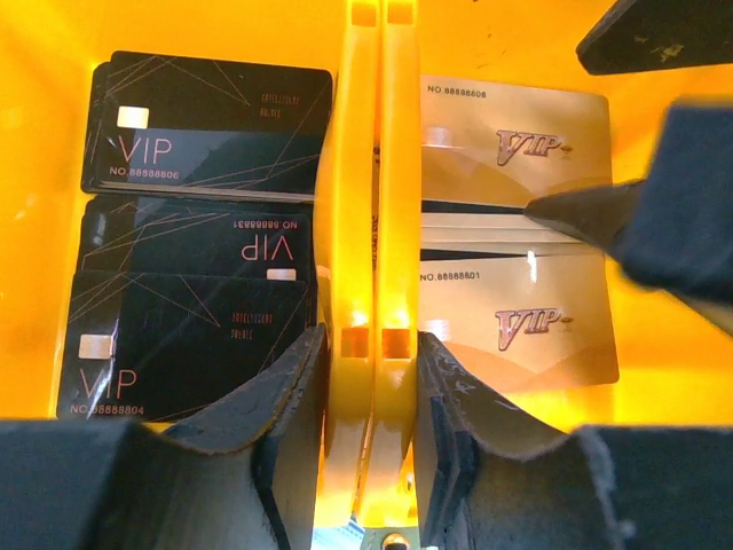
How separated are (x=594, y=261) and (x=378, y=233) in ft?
0.402

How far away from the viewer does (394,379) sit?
99 mm

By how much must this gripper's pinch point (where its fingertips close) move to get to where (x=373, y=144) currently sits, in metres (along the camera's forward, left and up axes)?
(-0.024, 0.000, 0.053)

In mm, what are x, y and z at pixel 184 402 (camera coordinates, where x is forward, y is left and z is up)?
(178, 65, -46)

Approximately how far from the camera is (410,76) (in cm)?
12.7

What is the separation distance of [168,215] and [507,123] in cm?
14.0

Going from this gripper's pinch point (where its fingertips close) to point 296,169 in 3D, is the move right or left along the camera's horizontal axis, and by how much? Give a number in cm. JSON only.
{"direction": "left", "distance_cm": 2.9}

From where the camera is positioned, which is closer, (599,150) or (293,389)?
(293,389)

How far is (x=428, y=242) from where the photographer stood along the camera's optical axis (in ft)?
0.632

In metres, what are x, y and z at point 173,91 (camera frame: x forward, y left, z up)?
(0.194, 0.075, 0.072)

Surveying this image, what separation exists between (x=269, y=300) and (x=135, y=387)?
5.6cm

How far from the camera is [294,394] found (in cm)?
8.9

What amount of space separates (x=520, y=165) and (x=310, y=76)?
9.3 cm

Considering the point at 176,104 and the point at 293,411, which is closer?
the point at 293,411

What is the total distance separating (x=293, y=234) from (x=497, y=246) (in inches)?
3.18

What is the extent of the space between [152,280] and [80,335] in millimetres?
32

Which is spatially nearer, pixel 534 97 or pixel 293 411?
pixel 293 411

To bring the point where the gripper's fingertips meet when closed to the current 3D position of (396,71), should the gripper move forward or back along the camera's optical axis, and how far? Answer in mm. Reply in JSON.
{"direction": "back", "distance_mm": 23}

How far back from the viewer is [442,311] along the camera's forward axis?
19.0 cm

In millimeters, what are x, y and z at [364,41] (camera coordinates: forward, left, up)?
(129, 0, 61)

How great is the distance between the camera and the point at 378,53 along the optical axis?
0.423ft

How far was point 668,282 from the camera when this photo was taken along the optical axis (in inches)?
3.94

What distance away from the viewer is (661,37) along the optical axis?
0.138m

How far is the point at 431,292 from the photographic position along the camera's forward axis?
19.0 centimetres

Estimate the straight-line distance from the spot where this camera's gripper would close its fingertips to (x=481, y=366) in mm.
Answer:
61
